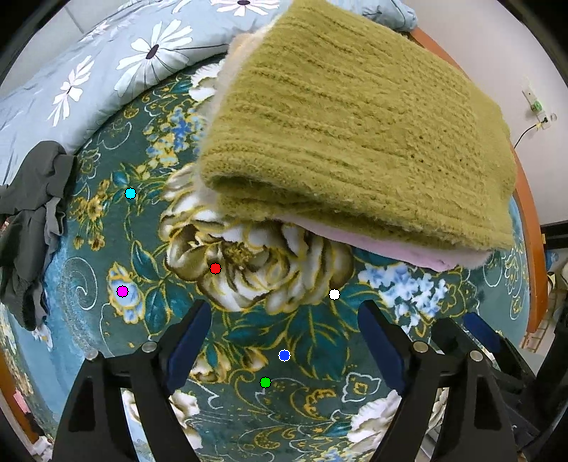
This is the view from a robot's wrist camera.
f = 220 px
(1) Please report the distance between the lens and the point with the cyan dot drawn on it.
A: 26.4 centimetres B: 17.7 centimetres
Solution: A
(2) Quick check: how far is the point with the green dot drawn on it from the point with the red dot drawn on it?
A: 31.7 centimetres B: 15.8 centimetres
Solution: B
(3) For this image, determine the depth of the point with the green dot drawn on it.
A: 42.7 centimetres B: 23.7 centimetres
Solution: B
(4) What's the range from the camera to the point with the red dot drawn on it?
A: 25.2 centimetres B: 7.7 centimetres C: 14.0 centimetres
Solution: A
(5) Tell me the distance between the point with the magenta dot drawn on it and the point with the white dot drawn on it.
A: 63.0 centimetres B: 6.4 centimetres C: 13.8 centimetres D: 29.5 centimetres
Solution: D
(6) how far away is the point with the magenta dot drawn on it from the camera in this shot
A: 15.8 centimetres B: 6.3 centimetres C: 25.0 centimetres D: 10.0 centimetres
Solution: C
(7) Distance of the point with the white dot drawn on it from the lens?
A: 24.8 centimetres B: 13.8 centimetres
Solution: A
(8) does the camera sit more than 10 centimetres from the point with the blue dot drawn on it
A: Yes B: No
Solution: A
